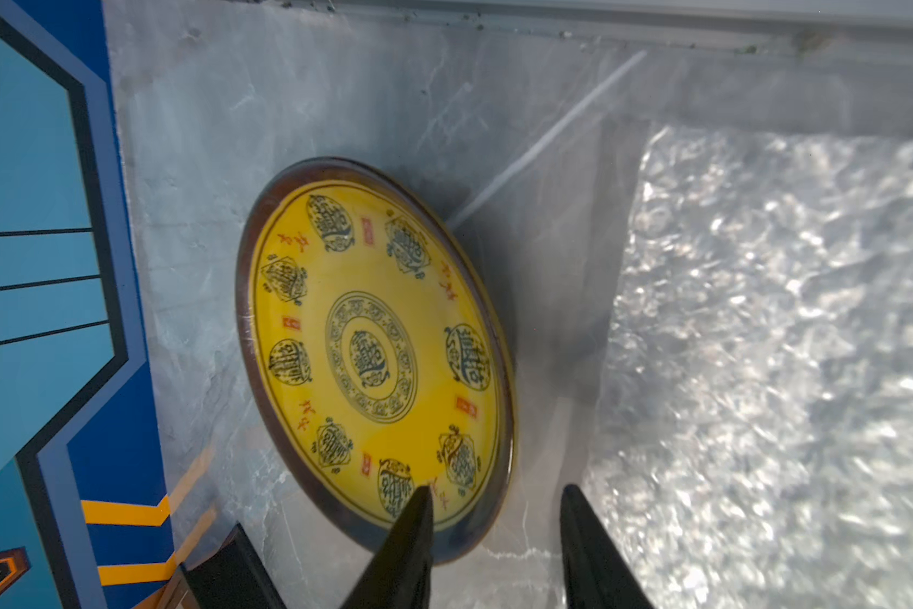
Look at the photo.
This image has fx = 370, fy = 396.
Prompt: Find the depth of the glossy yellow round ceramic plate at pixel [376, 340]. (in m) Round it.
Response: 0.15

Prompt: does the tool need to go right to center on the glossy yellow round ceramic plate at pixel [376, 340]
Response: no

